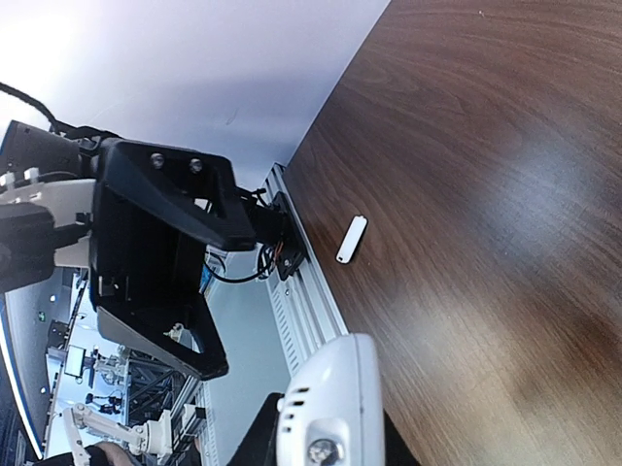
### For pixel <266, 127> and pixel <480, 191>, how much farther from the camera is the first, in inches?
15.5

### What's the straight distance from pixel <481, 62> over to pixel <266, 127>, in inches?
18.3

### How far does the camera sit from pixel <535, 39>, in inches?
9.6

### Checking: how far is pixel <481, 62> from my camera right now, in inches?
12.0

### Give me the depth of pixel <258, 65>. I need it in inches.
23.0

